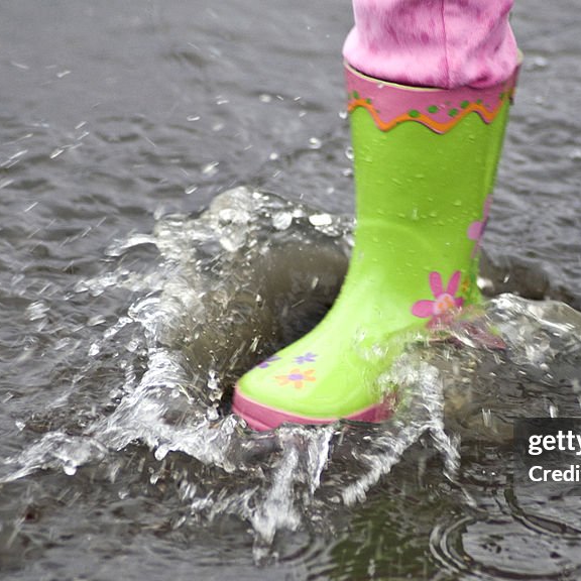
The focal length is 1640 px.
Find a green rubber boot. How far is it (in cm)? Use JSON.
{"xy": [391, 249], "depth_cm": 105.4}
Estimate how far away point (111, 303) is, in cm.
115.6
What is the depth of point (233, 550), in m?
0.923
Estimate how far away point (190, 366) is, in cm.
107.6
